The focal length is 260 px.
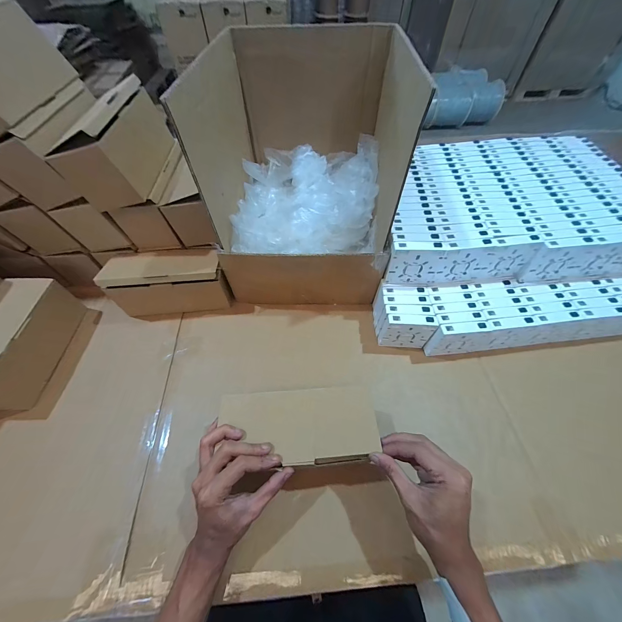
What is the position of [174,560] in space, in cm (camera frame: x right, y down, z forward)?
(-18.3, 33.3, 35.1)

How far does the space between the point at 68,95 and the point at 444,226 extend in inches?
27.44

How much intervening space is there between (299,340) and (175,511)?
327 mm

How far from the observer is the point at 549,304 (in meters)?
0.480

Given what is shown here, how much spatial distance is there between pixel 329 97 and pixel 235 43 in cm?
19.0

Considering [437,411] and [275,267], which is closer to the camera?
[437,411]

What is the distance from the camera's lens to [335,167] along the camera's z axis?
2.032ft

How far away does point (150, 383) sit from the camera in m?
0.482

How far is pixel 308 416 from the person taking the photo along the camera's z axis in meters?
0.421

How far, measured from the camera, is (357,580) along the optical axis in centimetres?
33.9

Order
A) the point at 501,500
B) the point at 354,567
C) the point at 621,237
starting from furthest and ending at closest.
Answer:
1. the point at 621,237
2. the point at 501,500
3. the point at 354,567

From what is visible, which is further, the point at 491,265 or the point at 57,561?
the point at 491,265

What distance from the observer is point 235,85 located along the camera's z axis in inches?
19.14

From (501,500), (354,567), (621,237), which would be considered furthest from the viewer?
(621,237)

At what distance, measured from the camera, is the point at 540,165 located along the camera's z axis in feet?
1.911

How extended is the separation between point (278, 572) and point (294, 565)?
22mm

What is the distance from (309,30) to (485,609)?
825mm

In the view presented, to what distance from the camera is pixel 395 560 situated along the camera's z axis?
0.344 m

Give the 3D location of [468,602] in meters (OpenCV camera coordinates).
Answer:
(0.151, 0.280, 0.252)

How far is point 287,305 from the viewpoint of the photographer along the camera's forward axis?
590 mm

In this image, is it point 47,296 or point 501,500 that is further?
point 47,296

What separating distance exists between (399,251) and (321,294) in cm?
19.6

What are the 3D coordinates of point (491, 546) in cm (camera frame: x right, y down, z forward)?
(24.5, 31.9, 35.5)
